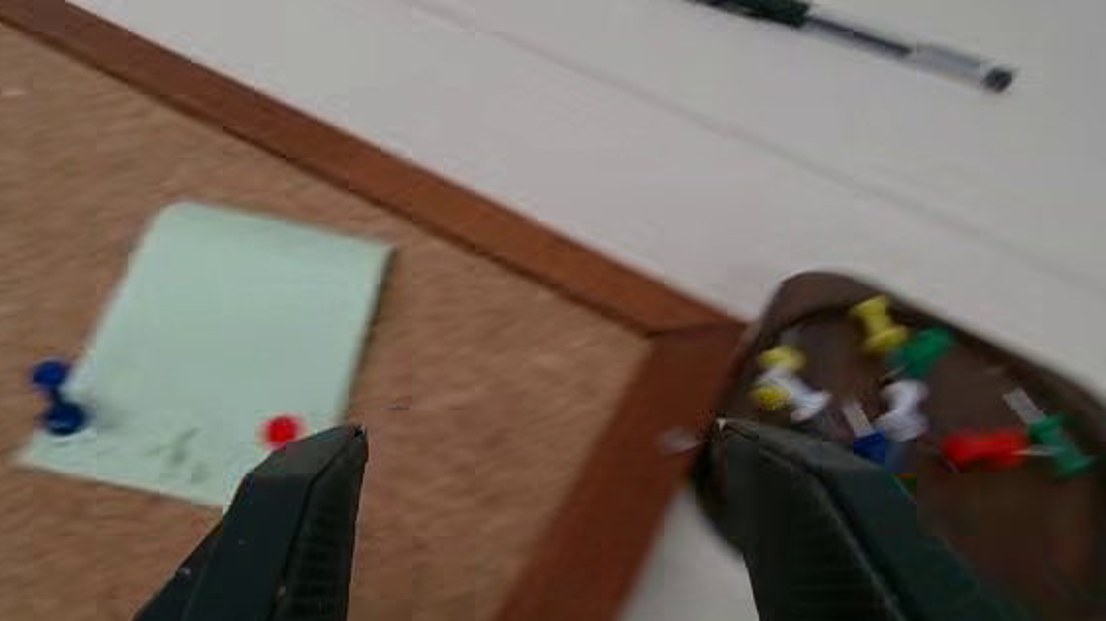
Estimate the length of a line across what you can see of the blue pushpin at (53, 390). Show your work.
Real size ≈ 1.4 cm
Opposite edges: (42, 361), (70, 435)
Size in pixels = √((70 - 42)² + (435 - 361)²) = 79 px
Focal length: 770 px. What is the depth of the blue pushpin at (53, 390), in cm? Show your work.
Distance from the camera = focal length · real size / size in pixels = 770 · 1.4 / 79 = 13.6 cm
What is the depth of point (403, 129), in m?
0.227
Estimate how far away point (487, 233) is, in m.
0.182
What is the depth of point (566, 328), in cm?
16.9
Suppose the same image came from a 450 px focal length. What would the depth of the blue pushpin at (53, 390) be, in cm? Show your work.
Distance from the camera = focal length · real size / size in pixels = 450 · 1.4 / 79 = 8.0 cm
